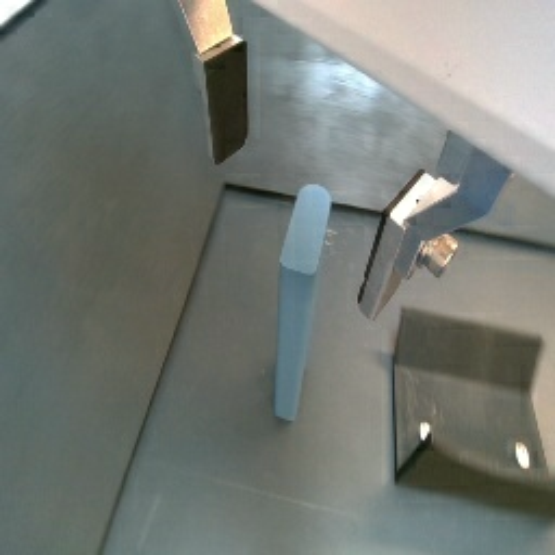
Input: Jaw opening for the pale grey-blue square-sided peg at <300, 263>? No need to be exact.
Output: 0.02 m.
